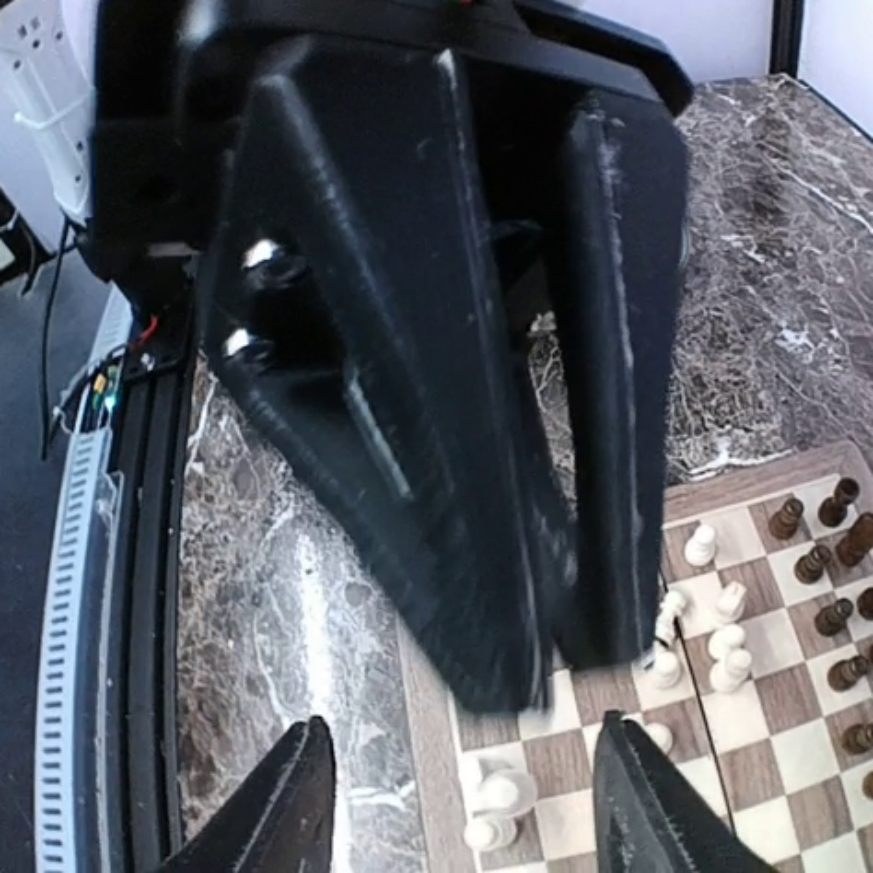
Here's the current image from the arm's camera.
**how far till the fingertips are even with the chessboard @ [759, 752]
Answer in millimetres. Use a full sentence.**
The forward offset of the chessboard @ [759, 752] from the gripper's fingertips along the approach axis is 100 millimetres.

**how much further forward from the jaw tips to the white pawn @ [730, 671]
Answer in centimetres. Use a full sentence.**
In the gripper's forward direction, the gap from the tips to the white pawn @ [730, 671] measures 12.3 centimetres.

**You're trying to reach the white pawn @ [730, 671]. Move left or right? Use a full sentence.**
To line up with the white pawn @ [730, 671], the gripper must shift right.

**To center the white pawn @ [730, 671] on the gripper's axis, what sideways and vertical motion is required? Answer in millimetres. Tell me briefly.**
Shift 122 millimetres to the right and 122 millimetres down.

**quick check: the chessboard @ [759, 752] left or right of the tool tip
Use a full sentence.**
Relative to my fingers, the chessboard @ [759, 752] is on my right.

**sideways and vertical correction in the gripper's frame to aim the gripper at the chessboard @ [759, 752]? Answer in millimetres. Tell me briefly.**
Go 141 millimetres to the right and 158 millimetres down.

